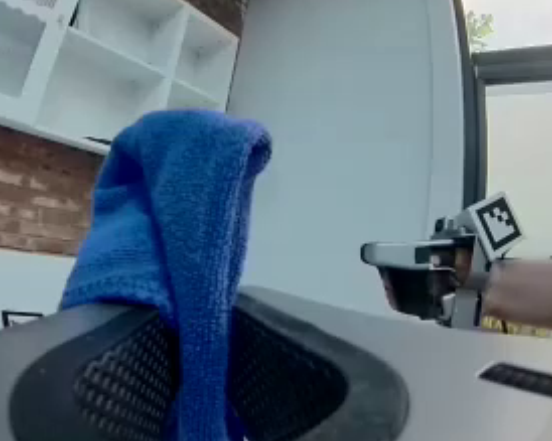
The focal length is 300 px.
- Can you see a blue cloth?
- yes
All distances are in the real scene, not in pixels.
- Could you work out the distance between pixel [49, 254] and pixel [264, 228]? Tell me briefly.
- The distance is about 36.2 inches.
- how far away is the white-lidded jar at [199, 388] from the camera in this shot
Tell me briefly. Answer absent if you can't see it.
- absent
